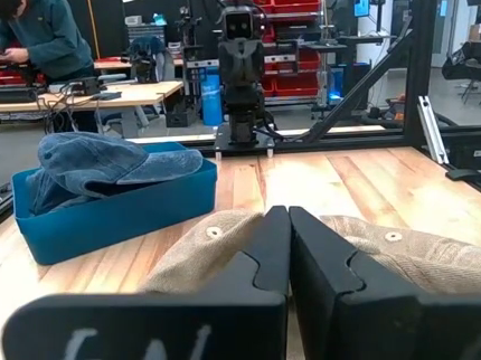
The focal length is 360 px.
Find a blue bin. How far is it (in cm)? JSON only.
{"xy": [65, 233], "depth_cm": 41.8}
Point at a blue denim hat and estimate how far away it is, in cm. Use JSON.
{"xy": [94, 163], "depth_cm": 44.4}
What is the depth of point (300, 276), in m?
0.09
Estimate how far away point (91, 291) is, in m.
0.38
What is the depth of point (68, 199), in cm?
45.5
